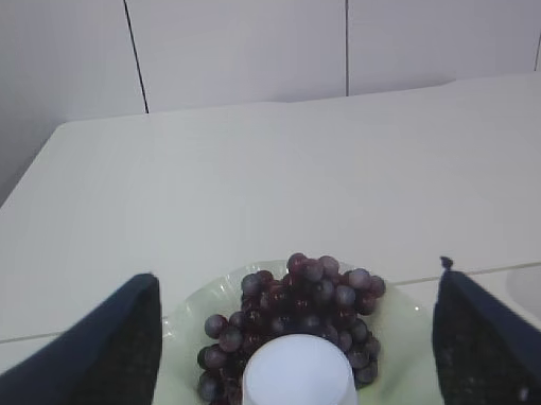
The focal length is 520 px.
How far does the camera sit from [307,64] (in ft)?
3.272

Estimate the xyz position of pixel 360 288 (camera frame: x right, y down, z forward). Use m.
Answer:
(0.073, 0.071, 0.430)

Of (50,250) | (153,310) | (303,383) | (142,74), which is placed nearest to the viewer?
(153,310)

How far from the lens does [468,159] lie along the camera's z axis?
744mm

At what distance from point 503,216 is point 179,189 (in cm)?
42.9

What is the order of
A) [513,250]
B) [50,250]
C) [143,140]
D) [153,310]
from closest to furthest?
[153,310] < [513,250] < [50,250] < [143,140]

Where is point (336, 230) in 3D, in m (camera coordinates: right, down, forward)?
(0.079, 0.034, 0.624)

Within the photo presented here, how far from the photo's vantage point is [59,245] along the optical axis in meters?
0.653

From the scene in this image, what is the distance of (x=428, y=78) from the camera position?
40.66 inches

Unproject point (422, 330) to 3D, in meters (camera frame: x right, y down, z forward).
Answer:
(0.121, 0.101, 0.417)

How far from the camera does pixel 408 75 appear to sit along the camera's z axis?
1.026 metres

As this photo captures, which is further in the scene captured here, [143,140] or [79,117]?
[79,117]

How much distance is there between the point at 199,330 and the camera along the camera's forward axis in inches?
17.54

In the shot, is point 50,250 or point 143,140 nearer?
point 50,250

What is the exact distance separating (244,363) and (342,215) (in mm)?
278

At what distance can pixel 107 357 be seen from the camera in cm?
9.1

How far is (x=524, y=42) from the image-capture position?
3.307 ft

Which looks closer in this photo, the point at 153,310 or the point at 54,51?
the point at 153,310

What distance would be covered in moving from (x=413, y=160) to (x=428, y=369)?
43.2 centimetres

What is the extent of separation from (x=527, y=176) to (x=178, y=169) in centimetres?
49.7

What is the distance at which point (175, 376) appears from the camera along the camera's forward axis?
0.409 metres

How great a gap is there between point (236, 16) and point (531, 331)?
93.2 centimetres

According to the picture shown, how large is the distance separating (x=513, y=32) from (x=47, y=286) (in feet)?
3.047
